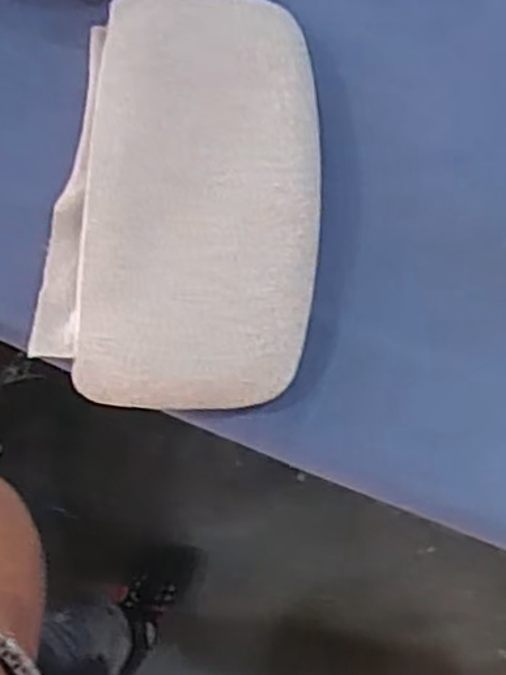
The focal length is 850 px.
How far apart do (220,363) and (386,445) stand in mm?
166

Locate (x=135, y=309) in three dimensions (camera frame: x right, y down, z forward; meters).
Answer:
(-0.103, -0.023, 0.758)

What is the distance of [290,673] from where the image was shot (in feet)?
4.668

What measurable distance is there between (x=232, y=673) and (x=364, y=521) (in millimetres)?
343

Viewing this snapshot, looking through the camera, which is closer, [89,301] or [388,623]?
[89,301]

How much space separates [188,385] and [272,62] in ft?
1.121

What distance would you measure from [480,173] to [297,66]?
0.751ft

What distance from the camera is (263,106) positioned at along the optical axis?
2.761 ft

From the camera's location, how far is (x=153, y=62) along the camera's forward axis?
864 mm

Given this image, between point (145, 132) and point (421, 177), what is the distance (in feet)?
0.983

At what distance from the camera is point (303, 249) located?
775 millimetres

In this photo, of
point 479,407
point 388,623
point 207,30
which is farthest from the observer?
point 388,623

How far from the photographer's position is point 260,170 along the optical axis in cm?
80.4

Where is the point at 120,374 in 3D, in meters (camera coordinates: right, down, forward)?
(-0.113, 0.033, 0.737)

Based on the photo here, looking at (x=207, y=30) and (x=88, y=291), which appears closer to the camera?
(x=88, y=291)

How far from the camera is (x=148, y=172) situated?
2.689 feet

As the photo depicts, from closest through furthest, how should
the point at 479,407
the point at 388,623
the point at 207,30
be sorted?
the point at 479,407 < the point at 207,30 < the point at 388,623

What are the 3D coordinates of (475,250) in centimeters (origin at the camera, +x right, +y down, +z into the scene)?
(23.1, -8.9, 88.9)

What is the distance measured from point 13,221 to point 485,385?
1.568 ft

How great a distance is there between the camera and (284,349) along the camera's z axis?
0.747 m

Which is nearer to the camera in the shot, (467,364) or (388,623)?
(467,364)

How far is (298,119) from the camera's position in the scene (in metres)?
0.847

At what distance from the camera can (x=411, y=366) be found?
79.3cm
